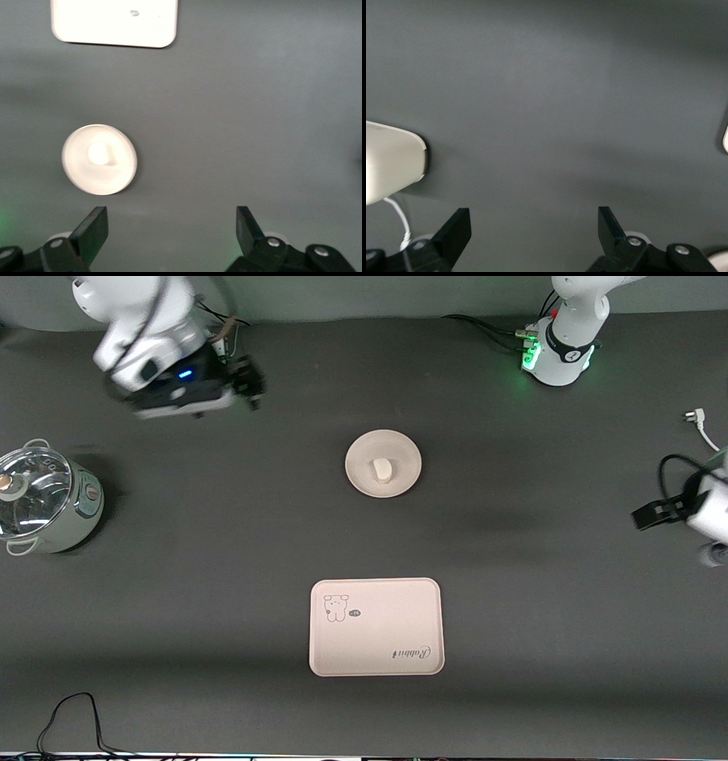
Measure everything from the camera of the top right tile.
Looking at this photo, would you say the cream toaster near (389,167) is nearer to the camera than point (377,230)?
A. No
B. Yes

B.

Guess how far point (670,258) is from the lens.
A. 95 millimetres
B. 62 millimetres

A.

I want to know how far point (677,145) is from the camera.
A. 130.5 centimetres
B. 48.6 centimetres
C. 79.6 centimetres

B.

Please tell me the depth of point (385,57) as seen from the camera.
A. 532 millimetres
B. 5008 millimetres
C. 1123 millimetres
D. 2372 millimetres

A.

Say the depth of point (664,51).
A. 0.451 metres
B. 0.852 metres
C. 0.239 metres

A.

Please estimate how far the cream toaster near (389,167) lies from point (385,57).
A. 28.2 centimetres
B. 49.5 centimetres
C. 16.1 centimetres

A.

